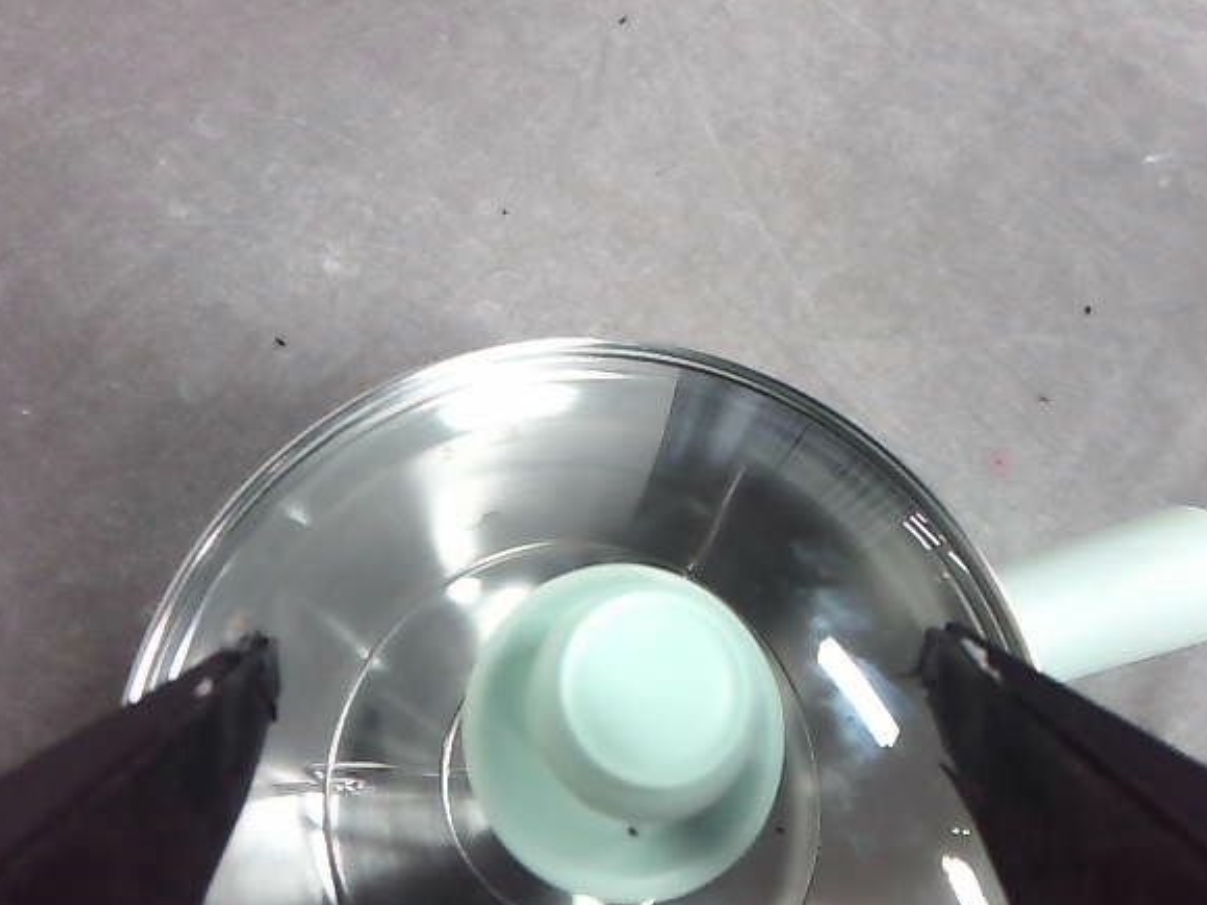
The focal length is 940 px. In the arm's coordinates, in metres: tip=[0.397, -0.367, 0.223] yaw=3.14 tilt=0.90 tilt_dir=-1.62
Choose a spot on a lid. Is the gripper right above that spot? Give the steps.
Lid: pixel (502, 471)
Spot straight below the gripper: (610, 668)
Offset right in the image ≈ -0.020 m
Offset up in the image ≈ 0.061 m
Image right, in the arm's axes = (cos(yaw), sin(yaw)) = (cos(3.14), sin(3.14)) = (-1.000, 0.002)
Image up, in the arm's axes = (-sin(yaw), cos(yaw)) = (-0.002, -1.000)
Move = offset right * image right + offset up * image up = -0.020 * (-1.000, 0.002) + 0.061 * (-0.002, -1.000) = (0.020, -0.061) m
Goal = tip + move = (0.397, -0.367) + (0.020, -0.061) = (0.417, -0.428) m
Distance to move = sqrt(0.020^2 + (-0.061)^2) = 0.064 m
Lined up (within 0.02 m)? 0.064 >= 0.02, so no
